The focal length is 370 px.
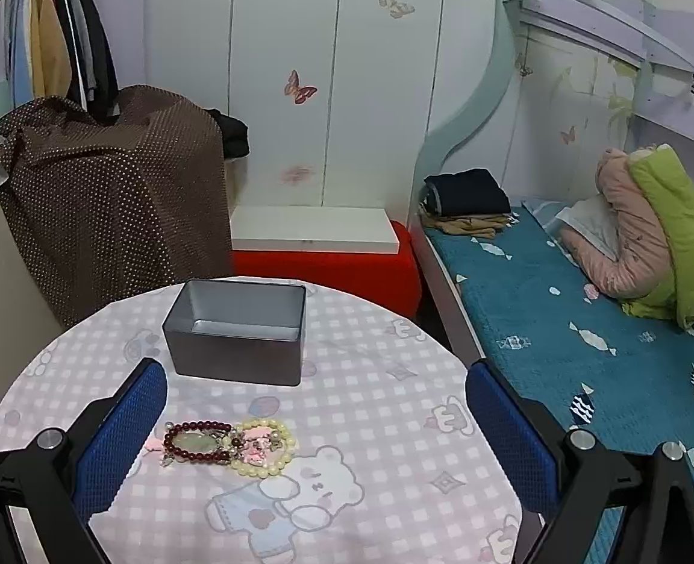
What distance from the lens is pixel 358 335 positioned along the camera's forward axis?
46.0 cm

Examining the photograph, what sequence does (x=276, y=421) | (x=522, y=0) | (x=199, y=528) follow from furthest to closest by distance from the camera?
1. (x=522, y=0)
2. (x=276, y=421)
3. (x=199, y=528)

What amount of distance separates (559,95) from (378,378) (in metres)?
1.572

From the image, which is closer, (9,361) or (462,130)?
(9,361)

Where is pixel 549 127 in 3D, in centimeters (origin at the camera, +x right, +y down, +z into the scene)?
(92.2, -66.6, 138.2)

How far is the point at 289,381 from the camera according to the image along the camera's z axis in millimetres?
381

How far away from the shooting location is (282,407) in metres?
0.363

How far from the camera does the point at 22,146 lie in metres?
0.617

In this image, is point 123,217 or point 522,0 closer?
point 123,217

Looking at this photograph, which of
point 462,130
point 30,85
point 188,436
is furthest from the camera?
point 462,130

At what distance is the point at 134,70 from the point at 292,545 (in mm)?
1514

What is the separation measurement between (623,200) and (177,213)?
55.11 inches

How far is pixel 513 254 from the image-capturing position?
124.6 centimetres

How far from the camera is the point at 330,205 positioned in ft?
5.085

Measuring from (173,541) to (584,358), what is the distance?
97.6 cm

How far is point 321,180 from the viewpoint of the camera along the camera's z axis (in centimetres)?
148.3

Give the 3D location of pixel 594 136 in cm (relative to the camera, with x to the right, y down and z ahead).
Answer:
(121.3, -66.5, 139.9)

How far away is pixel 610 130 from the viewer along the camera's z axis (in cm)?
137.9

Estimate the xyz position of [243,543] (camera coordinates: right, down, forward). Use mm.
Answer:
(-77, 213, 238)

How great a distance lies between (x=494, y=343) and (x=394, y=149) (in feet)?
2.958

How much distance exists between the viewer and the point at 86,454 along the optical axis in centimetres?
5.9

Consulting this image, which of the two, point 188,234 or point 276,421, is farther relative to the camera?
point 188,234

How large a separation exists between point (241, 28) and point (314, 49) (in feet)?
0.942
